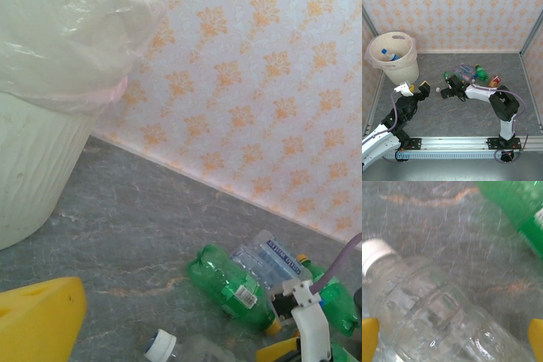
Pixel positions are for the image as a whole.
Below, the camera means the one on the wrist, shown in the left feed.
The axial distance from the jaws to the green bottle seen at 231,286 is 23 cm.
